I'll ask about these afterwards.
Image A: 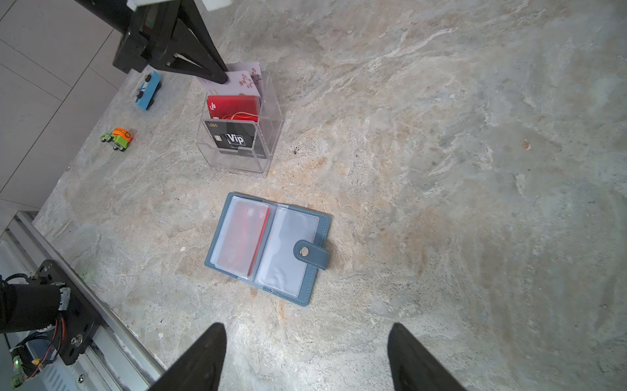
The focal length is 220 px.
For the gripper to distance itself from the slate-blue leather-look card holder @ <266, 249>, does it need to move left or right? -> right
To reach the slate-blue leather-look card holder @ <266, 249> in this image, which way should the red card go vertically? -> down
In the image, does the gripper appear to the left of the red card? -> No.
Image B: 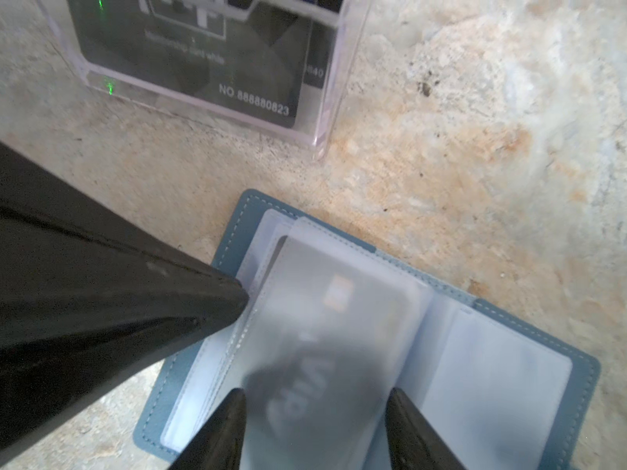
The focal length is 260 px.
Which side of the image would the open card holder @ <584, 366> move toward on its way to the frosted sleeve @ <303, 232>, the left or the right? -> left
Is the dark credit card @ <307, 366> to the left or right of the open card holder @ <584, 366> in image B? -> left
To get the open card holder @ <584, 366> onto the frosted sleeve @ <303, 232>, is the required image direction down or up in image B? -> up
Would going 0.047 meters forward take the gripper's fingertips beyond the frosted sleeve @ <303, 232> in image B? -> Yes.
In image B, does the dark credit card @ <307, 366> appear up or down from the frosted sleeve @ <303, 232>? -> down
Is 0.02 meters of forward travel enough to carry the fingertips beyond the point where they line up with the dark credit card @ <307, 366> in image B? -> Yes.
